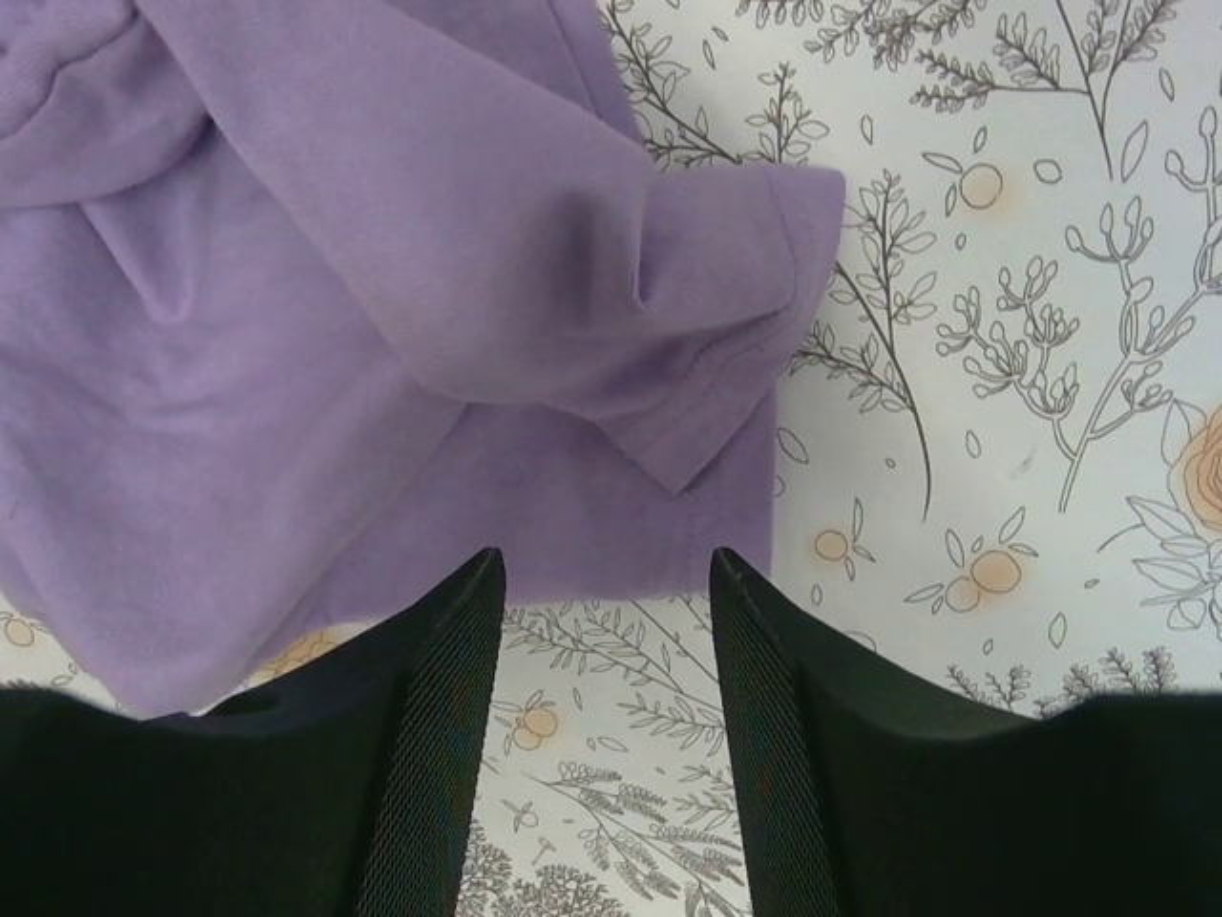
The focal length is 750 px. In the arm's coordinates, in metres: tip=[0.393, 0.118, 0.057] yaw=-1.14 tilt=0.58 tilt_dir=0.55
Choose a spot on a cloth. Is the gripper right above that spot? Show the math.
Cloth: pixel (298, 218)
Spot straight below the gripper: (619, 493)
Error right in the image: about -0.052 m
Error up in the image: about 0.065 m
Image right, in the arm's axes = (cos(yaw), sin(yaw)) = (cos(-1.14), sin(-1.14)) = (0.418, -0.909)
Image up, in the arm's axes = (-sin(yaw), cos(yaw)) = (0.909, 0.418)
Move = error right * image right + error up * image up = -0.052 * (0.418, -0.909) + 0.065 * (0.909, 0.418) = (0.037, 0.074) m
New position = tip + move = (0.393, 0.118) + (0.037, 0.074) = (0.430, 0.192) m
Distance to move = sqrt(0.037^2 + 0.074^2) = 0.083 m
Lined up (within 0.02 m)? 0.083 >= 0.02, so no
